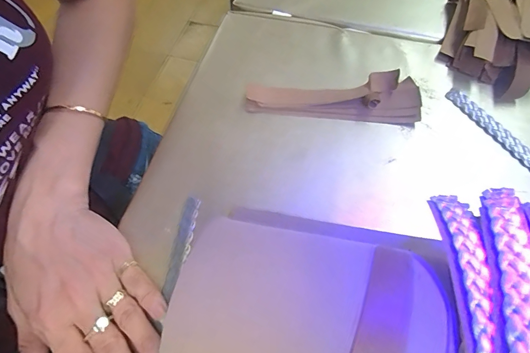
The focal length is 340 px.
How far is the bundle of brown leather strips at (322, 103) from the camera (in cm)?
32.4
